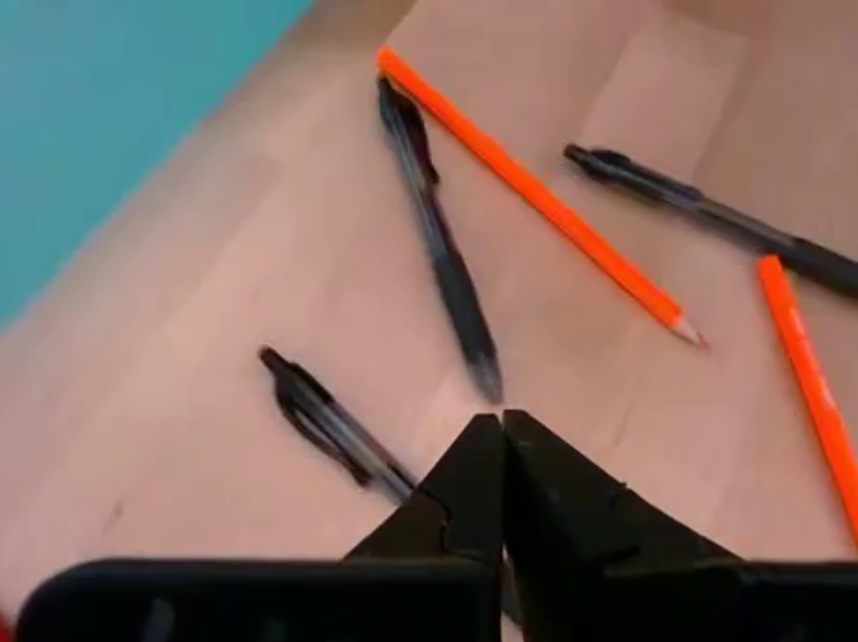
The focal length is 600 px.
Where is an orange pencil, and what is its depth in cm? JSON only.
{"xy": [630, 278], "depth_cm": 20.9}
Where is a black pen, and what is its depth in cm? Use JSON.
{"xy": [819, 263], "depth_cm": 21.2}
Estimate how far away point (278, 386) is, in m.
0.19
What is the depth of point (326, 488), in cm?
17.9
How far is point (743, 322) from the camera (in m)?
0.21
